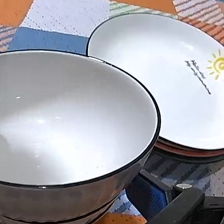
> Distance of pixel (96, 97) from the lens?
0.159 meters
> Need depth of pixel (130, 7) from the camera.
0.471 meters
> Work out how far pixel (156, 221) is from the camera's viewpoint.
0.076 meters
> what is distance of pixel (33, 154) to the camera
0.145 meters
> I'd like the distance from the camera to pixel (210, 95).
0.327 meters
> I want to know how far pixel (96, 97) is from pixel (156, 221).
0.094 meters
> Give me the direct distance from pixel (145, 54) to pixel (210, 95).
0.093 meters
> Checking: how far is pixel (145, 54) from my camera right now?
0.348 meters
